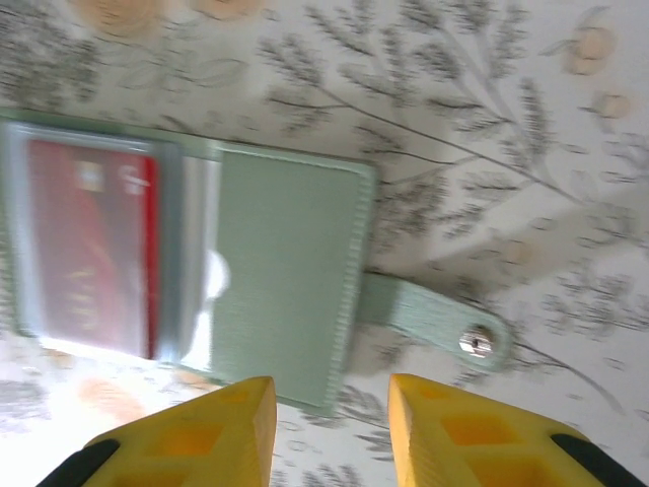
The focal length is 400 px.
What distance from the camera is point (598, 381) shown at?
5.90 inches

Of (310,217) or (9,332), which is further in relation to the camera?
(9,332)

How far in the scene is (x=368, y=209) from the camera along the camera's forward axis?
142mm

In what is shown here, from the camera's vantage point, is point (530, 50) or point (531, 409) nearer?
point (530, 50)

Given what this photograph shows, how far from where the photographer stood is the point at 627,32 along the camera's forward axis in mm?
118

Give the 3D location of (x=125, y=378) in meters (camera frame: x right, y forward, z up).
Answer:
(-0.099, 0.191, -0.066)

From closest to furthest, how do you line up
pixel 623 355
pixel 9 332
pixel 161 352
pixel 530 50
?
pixel 530 50
pixel 623 355
pixel 161 352
pixel 9 332

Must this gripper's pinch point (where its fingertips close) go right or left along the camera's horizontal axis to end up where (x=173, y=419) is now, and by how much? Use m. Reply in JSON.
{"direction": "left", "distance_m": 0.029}

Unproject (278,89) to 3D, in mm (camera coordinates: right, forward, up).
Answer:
(-18, 141, 55)

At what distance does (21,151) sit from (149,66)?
0.061 m

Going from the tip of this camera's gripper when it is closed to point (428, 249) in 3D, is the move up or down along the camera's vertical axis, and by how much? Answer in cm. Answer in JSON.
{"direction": "up", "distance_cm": 3.3}

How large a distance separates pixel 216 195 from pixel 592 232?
13.5cm

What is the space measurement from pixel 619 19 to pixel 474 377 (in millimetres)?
131

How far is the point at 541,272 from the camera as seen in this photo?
0.467ft

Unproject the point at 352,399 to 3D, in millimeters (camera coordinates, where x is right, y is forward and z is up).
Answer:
(11, 172, -68)

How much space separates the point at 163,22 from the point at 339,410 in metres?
0.170

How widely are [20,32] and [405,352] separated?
196 mm

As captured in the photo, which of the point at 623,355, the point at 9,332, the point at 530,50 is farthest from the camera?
the point at 9,332

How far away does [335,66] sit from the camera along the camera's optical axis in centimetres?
13.5

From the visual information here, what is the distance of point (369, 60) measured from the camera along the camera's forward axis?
133 mm

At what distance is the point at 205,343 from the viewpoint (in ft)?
0.557

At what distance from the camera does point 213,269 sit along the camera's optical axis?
0.158 m

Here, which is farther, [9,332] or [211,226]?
[9,332]

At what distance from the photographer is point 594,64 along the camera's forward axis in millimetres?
122

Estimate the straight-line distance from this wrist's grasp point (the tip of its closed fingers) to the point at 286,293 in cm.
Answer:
6.6

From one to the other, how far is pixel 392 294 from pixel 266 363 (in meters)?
0.061

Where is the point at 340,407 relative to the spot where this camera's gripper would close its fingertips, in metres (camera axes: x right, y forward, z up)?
(0.004, 0.081, -0.037)
